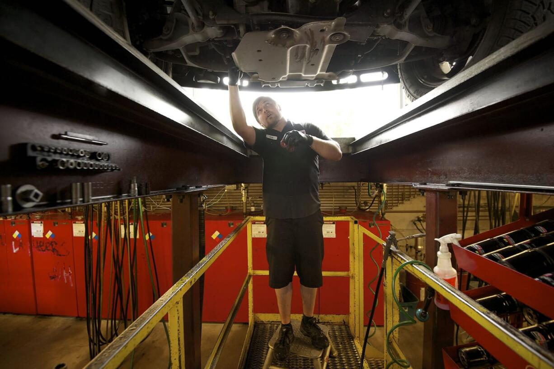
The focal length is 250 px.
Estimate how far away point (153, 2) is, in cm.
144.4
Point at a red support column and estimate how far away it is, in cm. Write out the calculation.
Pixel: (183, 266)
Opposite edges: (181, 195), (194, 368)
Apparent span = sqrt((194 - 181)**2 + (368 - 195)**2) = 173 px
Actual span ~ 99.1 cm
Distance = focal length * actual span / apparent span = 250 * 99.1 / 173 = 143.2 cm
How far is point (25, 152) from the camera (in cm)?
64.7
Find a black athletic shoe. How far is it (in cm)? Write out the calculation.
Pixel: (284, 342)
Opposite edges: (279, 360), (289, 324)
Apparent span = sqrt((289 - 279)**2 + (360 - 324)**2) = 37 px
Actual span ~ 24.5 cm
Distance = focal length * actual span / apparent span = 250 * 24.5 / 37 = 165.5 cm
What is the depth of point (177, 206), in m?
1.457
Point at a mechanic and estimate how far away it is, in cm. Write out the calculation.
Pixel: (288, 206)
Opposite edges: (235, 67), (315, 346)
Apparent span = sqrt((315 - 235)**2 + (346 - 67)**2) = 290 px
Actual span ~ 183.1 cm
Distance = focal length * actual span / apparent span = 250 * 183.1 / 290 = 157.8 cm
